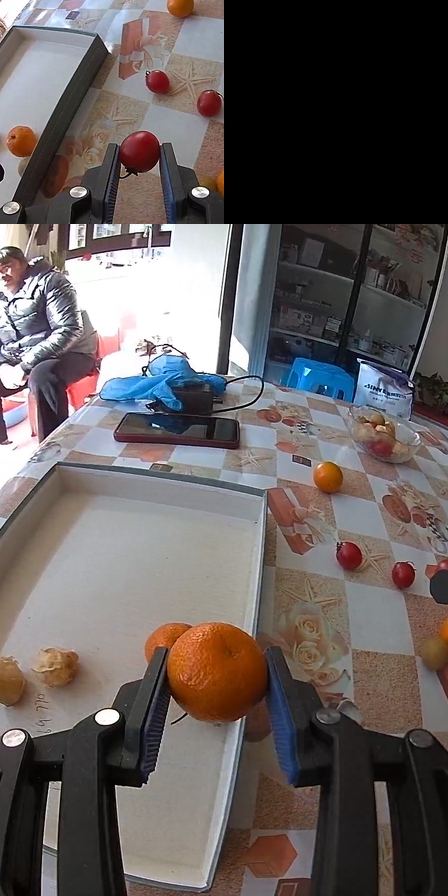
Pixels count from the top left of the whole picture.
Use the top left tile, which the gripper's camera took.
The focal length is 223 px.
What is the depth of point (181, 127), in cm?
20.7
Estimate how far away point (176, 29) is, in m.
0.265
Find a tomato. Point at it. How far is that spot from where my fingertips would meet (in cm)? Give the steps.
Where the fingertips would meet: pixel (141, 153), depth ≈ 12.9 cm
Tomato: pixel (139, 151), depth ≈ 10.7 cm
Forward = object depth − fingertip depth = 10.7 − 12.9 = -2.2 cm
Right of the fingertips ≈ -0.1 cm
Down from the fingertips ≈ -0.8 cm
Straight-line distance = √(forward² + right² + down²) = √((-2.2)² + (-0.1)² + (-0.8)²) = 2.3 cm
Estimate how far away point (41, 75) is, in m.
0.297
